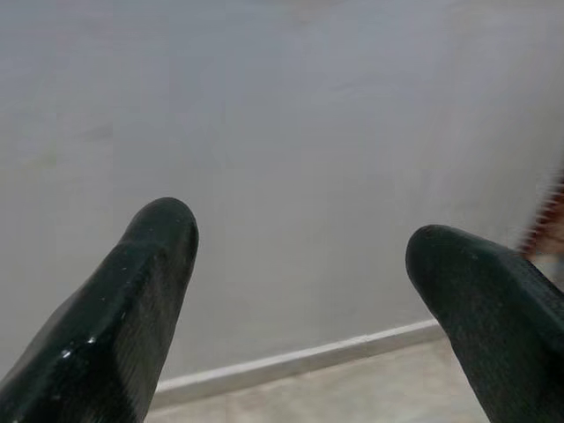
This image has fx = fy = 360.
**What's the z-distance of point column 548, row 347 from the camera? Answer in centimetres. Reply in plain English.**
I'd say 5.8 centimetres.

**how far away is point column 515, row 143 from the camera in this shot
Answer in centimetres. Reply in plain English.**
The depth is 72.1 centimetres.

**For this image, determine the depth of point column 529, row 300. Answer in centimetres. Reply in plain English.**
That's 6.3 centimetres.

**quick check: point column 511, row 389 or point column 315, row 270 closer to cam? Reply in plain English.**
That would be point column 511, row 389.

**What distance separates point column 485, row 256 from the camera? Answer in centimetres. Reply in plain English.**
That's 7.5 centimetres.

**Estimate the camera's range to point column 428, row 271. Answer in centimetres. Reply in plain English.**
9.5 centimetres or so.

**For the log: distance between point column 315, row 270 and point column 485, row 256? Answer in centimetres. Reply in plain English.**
Somewhere around 67.3 centimetres.

